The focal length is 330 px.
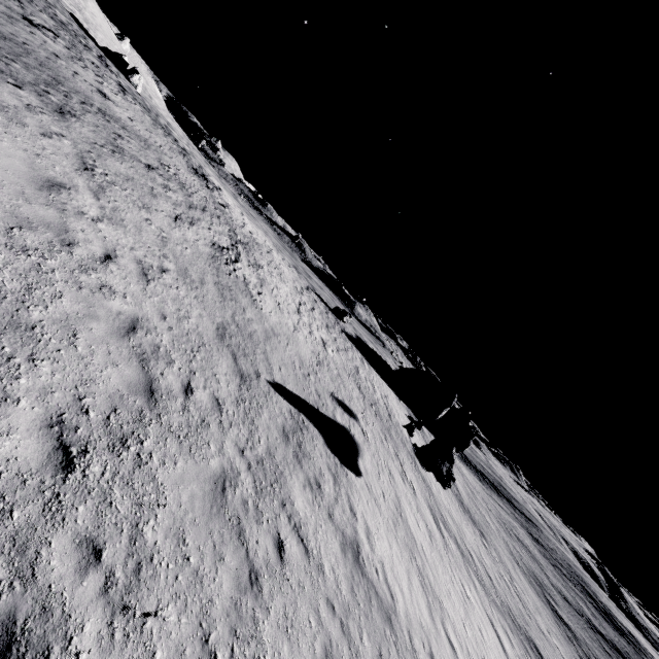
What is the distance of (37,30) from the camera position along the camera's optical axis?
13.7 metres

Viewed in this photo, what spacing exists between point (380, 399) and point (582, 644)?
1549 inches

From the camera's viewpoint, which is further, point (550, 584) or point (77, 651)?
point (550, 584)

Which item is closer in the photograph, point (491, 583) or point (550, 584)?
point (491, 583)

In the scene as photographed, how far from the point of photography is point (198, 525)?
5.88m

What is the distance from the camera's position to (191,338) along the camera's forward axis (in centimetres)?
952

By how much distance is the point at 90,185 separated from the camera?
9.59 metres

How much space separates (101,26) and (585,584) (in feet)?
454

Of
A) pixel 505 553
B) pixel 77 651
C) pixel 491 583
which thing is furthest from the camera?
pixel 505 553

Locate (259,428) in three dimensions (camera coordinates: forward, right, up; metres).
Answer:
(9.83, -2.07, -2.96)

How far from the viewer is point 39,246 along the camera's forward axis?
663 cm

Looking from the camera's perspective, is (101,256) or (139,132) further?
(139,132)

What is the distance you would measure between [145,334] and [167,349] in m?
0.63

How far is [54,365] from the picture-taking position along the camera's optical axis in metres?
5.40

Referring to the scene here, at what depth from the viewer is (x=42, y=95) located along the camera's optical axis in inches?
408

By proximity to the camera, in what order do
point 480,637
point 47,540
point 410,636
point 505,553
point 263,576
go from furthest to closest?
point 505,553, point 480,637, point 410,636, point 263,576, point 47,540

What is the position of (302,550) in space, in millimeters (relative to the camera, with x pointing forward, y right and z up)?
(7961, -659, -5336)

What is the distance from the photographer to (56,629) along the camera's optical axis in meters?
3.57

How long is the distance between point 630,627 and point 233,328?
333 feet

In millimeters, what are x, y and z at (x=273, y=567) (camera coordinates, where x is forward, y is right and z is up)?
(6805, -1159, -4923)

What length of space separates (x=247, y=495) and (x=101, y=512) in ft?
11.0

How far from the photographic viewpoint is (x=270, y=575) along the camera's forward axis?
21.7ft

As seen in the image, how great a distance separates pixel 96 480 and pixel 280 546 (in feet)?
14.2
